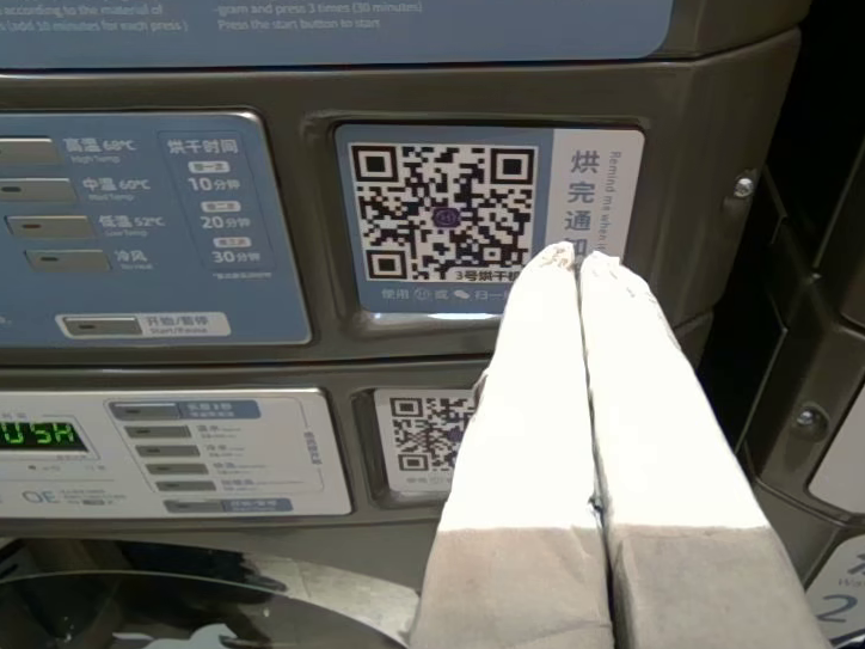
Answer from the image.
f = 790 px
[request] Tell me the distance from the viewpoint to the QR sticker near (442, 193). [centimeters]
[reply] Estimated at 26.3 centimeters.
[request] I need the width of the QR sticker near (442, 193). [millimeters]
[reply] Looks like 60 millimeters.
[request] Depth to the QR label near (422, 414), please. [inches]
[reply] I'd estimate 13.9 inches.
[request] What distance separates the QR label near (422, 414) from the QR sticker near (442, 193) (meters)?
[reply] My estimate is 0.124 meters.
